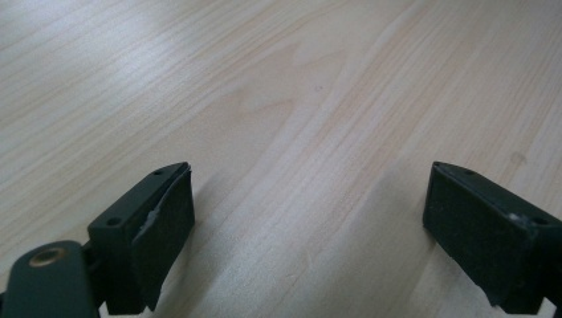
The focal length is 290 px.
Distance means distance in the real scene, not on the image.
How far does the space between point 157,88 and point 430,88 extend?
0.414 feet

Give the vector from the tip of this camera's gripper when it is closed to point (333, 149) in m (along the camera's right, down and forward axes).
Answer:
(0.011, -0.010, 0.004)

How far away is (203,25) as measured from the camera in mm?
152

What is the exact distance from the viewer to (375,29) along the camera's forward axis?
0.498ft

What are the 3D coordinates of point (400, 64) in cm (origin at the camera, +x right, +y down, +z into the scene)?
(5.9, -4.6, 14.0)

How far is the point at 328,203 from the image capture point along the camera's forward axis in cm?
10.6

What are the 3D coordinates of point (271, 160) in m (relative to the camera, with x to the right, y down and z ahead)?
(-0.003, 0.001, 0.114)

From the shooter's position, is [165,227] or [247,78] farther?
[247,78]

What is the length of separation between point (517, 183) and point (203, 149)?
12.4 cm

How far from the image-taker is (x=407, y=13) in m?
0.159

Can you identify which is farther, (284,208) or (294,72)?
(294,72)

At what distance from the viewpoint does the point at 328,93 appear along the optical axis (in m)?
0.130

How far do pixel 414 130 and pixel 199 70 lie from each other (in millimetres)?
101

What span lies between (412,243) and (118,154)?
0.116 m

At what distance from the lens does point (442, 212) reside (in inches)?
3.10

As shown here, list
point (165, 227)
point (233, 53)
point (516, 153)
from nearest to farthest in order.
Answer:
point (165, 227) → point (516, 153) → point (233, 53)

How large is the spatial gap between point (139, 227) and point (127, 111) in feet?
0.259

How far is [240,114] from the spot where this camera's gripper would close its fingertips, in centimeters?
3.9

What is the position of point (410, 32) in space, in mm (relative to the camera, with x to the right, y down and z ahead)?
(69, -67, 151)

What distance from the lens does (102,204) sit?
10.4 cm

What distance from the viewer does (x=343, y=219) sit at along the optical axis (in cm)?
10.3

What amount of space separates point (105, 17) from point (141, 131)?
83 mm

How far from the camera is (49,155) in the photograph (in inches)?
4.49

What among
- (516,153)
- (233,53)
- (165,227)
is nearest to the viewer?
(165,227)

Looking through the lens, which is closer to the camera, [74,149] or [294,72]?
[74,149]

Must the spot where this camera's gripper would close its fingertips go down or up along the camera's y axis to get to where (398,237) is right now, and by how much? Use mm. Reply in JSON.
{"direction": "down", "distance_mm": 21}

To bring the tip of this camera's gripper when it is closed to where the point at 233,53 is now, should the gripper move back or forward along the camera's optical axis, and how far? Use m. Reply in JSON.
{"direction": "forward", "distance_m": 0.029}
